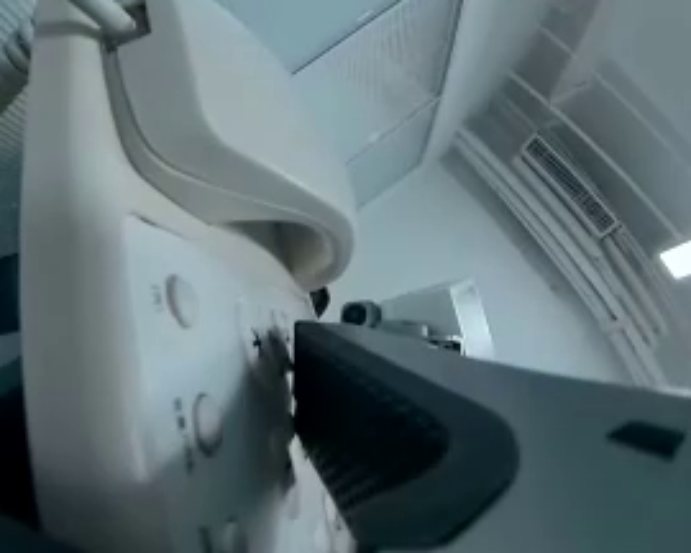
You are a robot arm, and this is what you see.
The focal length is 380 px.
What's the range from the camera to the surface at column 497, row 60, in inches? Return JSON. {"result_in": 94.7}
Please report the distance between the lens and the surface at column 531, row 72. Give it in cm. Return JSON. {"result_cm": 285.9}
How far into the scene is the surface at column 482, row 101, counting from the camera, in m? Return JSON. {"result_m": 2.949}
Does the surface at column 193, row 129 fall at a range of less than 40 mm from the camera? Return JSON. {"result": false}
